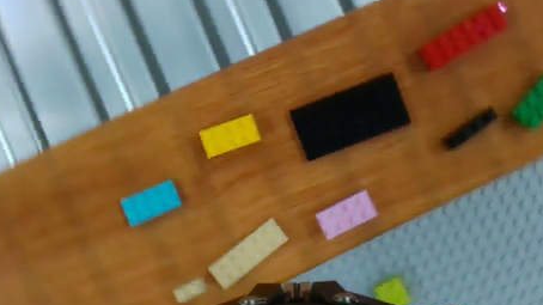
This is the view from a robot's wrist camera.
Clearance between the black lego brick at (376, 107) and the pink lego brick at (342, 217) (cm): 2.7 centimeters
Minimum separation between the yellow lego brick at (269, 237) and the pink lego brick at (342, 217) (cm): 2.0 centimeters
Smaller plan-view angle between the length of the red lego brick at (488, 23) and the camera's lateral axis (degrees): 31°
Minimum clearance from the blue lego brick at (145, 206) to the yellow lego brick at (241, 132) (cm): 2.7 centimeters
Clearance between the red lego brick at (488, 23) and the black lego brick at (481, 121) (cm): 3.3 centimeters
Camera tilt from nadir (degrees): 7°
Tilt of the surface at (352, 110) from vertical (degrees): 89°
